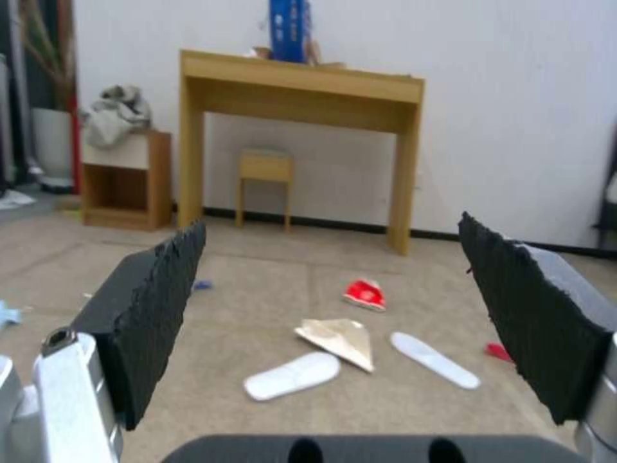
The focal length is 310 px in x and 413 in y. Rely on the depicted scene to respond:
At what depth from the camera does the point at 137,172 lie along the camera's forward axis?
2020mm

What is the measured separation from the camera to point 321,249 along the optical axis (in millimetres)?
1853

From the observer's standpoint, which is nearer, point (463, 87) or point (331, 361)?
point (331, 361)

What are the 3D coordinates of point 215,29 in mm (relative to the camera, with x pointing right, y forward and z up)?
(-648, 2125, 1041)

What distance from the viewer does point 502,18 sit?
6.890 ft

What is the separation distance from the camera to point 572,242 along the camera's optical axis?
2.326m

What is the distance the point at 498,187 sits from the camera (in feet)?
7.461

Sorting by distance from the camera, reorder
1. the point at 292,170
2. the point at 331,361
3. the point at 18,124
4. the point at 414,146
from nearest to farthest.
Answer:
the point at 331,361 → the point at 414,146 → the point at 292,170 → the point at 18,124

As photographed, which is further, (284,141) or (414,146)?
(284,141)

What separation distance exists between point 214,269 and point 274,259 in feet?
1.039

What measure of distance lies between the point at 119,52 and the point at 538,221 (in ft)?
10.339

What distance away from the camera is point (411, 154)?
182.9 cm

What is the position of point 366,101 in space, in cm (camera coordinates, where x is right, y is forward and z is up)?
(37.2, 208.1, 65.1)

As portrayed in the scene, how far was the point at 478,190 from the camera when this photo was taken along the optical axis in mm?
2278

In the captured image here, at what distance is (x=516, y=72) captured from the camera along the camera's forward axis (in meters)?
2.153

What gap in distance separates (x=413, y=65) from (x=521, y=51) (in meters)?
0.738

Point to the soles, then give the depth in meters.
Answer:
[292,375], 0.811 meters

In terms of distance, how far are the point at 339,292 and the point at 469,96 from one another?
1.595 m
